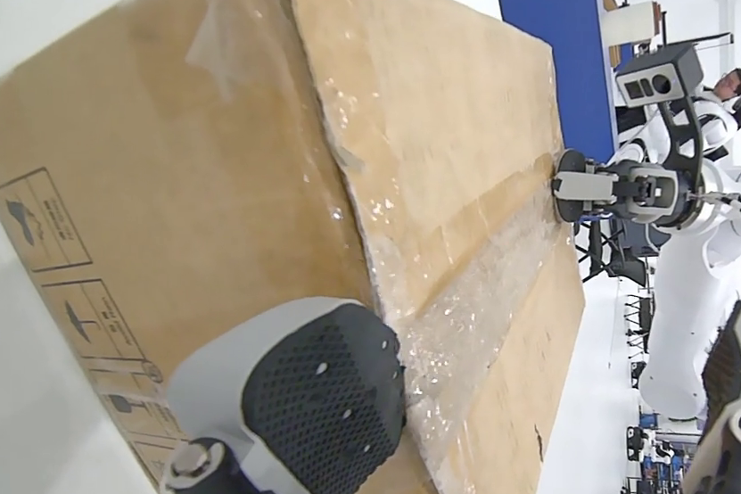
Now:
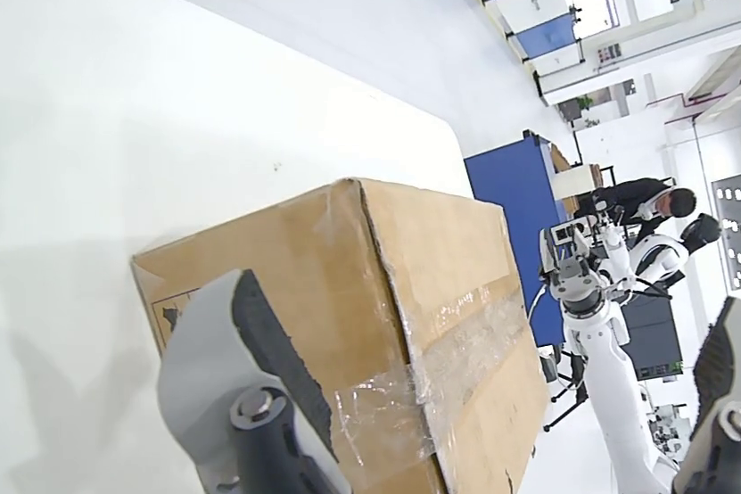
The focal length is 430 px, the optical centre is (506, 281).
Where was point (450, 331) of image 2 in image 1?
[474, 253]
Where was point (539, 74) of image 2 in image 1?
out of view
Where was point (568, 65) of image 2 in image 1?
out of view
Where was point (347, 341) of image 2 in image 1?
[282, 289]
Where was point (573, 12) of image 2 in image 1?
out of view
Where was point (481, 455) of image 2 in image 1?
[507, 425]
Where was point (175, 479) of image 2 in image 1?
[78, 442]
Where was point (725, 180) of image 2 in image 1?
out of view
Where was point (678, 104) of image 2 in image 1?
out of view
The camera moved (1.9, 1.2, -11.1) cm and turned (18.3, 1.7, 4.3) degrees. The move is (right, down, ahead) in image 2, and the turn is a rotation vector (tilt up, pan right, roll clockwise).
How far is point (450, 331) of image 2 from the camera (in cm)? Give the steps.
Same point in image 1: (474, 253)
Lens distortion: small
Corrected for the turn = (474, 253) rotated by (-18.3, -1.7, -4.3) degrees = (463, 396)
Shift in y = 396 - 331 = 65 px
Pixels from centre = 396 - 281 = 115 px
Depth = (focal length · move down - pixels from centre · move ahead) / shift = (430 · 1.2 - 115 · (-11.1)) / 65 = (516 - (-1276.5)) / 65 = 1792.5 / 65 = 27.6 cm
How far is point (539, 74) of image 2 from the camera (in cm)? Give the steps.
Same point in image 1: out of view, so can't triangulate
Depth by eye ≈ 646.1 cm
